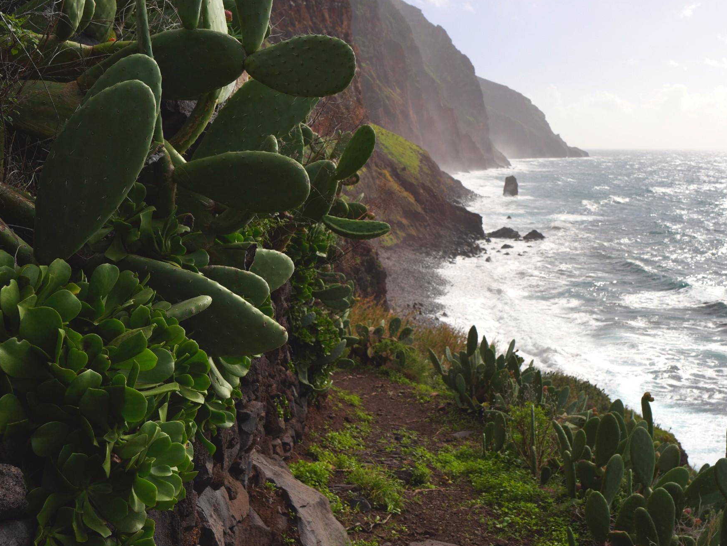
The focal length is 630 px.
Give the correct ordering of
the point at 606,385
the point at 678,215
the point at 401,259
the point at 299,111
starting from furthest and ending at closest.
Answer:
the point at 678,215 → the point at 401,259 → the point at 606,385 → the point at 299,111

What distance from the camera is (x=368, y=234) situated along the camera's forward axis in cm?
443

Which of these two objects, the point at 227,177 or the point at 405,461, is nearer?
the point at 227,177

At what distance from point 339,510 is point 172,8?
3.12 meters

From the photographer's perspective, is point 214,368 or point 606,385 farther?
point 606,385

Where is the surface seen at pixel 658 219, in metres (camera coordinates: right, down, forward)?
(21.91, -3.98, 44.80)

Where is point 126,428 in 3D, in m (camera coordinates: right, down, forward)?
(-0.66, 0.43, 1.83)

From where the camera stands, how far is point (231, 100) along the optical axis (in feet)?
10.1

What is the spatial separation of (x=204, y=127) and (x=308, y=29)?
26.5m

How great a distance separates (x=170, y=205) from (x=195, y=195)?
20 centimetres

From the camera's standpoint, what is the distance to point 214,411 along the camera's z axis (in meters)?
2.48

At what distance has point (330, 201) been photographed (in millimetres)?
4247

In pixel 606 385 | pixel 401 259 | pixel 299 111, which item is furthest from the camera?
pixel 401 259

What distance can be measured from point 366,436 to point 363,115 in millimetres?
14802

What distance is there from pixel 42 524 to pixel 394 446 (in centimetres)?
405

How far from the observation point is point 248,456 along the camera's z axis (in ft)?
11.6

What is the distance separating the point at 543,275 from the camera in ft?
84.0

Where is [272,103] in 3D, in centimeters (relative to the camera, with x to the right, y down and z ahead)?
(-44, -82, 307)

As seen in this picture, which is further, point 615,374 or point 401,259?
point 401,259

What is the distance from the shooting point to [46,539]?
1.76 meters

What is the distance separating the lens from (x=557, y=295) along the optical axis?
2233 centimetres

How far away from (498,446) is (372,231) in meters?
2.54

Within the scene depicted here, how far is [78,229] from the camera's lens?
2161mm
